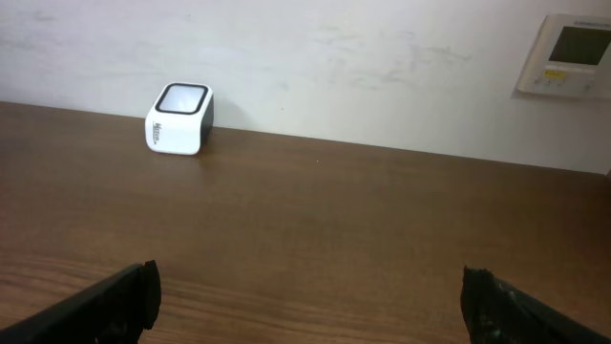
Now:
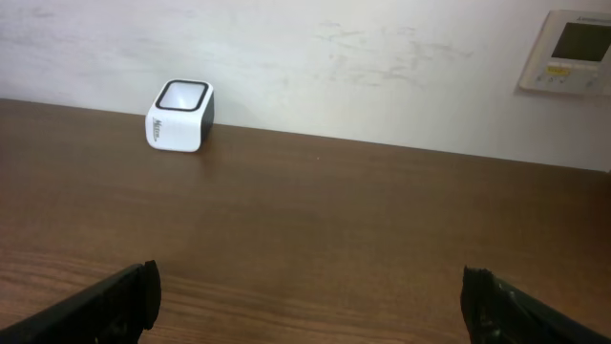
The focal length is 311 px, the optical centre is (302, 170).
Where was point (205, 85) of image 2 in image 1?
[205, 88]
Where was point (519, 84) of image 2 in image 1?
[517, 87]
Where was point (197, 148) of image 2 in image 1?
[196, 151]
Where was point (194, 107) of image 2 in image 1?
[193, 110]
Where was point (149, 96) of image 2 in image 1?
[148, 99]
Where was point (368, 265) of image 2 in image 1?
[367, 267]
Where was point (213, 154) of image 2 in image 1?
[213, 157]
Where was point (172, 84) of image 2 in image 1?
[171, 87]
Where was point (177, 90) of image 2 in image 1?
[176, 93]
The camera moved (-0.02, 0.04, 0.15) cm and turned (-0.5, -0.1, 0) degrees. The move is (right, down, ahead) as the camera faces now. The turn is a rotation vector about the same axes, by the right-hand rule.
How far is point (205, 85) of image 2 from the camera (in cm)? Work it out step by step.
Same point in image 1: (205, 88)
Lens distortion: small
Without the rotation = (205, 88) rotated by (0.5, 0.1, 0) degrees = (205, 85)
Disparity in x = 205 − 205 = 0 px, too small to triangulate
Depth by eye ≈ 55.5 cm
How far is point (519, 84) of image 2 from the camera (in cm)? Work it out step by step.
Same point in image 1: (517, 87)
Lens distortion: small
Without the rotation = (517, 87) rotated by (0.5, 0.1, 0) degrees = (518, 84)
Disparity in x = 518 − 519 = -1 px, too small to triangulate
Depth by eye ≈ 54.8 cm
